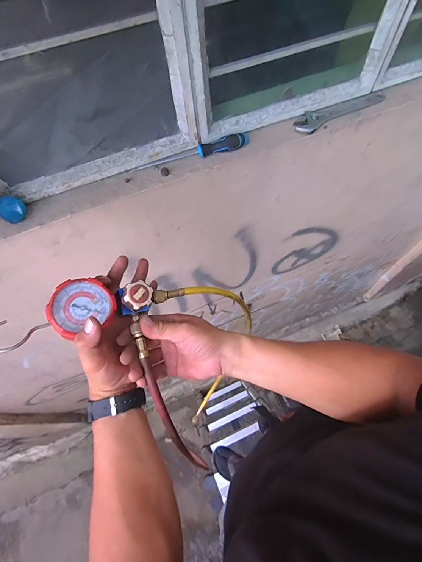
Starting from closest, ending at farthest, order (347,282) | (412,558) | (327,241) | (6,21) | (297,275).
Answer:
(412,558), (6,21), (327,241), (297,275), (347,282)

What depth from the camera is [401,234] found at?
5.404 ft

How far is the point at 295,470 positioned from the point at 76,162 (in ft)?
2.118

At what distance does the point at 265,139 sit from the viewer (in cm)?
66.9

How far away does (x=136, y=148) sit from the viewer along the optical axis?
2.052 feet

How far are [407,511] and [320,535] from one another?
0.066m

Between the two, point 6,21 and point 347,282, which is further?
point 347,282

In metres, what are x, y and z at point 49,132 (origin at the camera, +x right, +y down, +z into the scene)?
(-0.299, -0.277, 0.543)

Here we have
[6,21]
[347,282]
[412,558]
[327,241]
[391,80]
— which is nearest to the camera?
[412,558]

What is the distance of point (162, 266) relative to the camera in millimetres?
954

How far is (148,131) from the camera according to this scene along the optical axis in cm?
60.8

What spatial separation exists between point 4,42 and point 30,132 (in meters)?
0.146

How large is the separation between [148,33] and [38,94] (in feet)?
0.674

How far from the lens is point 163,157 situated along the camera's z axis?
0.645 meters

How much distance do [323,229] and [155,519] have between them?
3.431 feet

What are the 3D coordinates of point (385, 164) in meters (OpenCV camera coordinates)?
(0.623, -0.419, 1.022)

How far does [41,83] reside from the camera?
1.541 ft

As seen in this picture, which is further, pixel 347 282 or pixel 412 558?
pixel 347 282

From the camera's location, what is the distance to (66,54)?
447 mm

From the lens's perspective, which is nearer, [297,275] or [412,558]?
[412,558]

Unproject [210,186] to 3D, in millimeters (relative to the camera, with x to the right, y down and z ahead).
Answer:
(-1, -225, 686)

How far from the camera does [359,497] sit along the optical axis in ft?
0.797

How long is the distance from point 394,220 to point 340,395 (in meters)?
1.432
